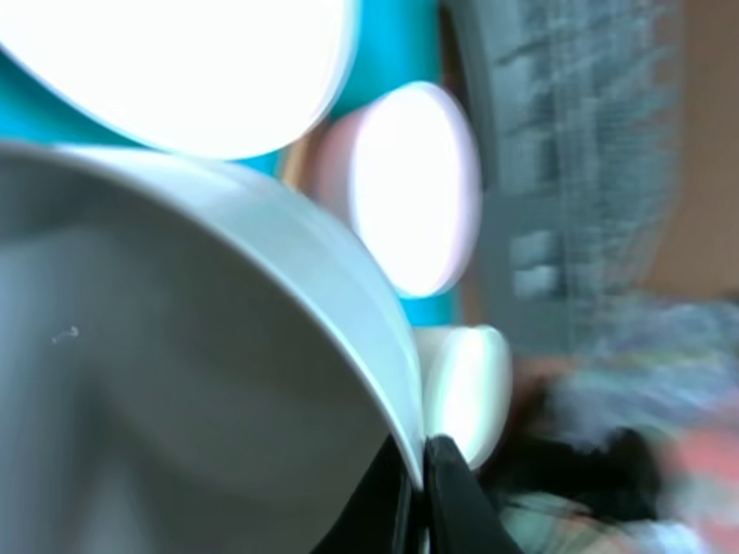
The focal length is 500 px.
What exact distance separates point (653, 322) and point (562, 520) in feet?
2.06

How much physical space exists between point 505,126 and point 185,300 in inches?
12.39

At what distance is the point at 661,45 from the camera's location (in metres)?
0.66

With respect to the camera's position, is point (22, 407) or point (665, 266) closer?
point (22, 407)

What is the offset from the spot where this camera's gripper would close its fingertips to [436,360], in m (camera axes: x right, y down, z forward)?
(0.026, 0.009, 0.161)

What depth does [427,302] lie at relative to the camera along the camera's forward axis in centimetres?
37.7

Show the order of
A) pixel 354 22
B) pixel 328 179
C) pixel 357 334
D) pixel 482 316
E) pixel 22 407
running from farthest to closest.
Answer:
pixel 482 316 > pixel 354 22 > pixel 328 179 > pixel 22 407 > pixel 357 334

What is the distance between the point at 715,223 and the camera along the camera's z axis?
82.1 centimetres

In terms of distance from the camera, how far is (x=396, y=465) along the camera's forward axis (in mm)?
76

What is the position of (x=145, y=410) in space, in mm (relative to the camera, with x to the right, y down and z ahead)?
(-59, 35, 139)

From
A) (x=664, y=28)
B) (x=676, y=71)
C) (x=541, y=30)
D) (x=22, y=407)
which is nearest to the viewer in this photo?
(x=22, y=407)

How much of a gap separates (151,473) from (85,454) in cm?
1.7

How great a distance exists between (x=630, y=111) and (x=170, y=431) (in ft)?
2.14

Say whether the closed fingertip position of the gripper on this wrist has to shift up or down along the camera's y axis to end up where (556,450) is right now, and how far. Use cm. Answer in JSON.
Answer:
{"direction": "down", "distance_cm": 13.9}

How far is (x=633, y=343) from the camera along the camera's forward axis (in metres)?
0.98

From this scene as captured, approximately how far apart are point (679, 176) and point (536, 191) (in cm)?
61.3

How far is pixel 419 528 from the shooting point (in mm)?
72

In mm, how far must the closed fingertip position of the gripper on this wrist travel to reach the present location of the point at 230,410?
66

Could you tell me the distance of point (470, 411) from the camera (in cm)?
26.7

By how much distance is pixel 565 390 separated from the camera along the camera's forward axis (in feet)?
2.16

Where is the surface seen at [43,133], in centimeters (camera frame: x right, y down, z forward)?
(-10.8, -4.8, 17.8)

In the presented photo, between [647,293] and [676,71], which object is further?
[647,293]

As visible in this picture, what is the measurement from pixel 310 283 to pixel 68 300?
80 mm

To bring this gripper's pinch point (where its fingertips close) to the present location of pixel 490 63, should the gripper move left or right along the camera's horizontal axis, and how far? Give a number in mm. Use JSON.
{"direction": "right", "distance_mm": 81}

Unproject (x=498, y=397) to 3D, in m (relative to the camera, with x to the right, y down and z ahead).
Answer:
(0.078, 0.074, 0.298)

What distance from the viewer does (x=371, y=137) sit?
0.812 feet
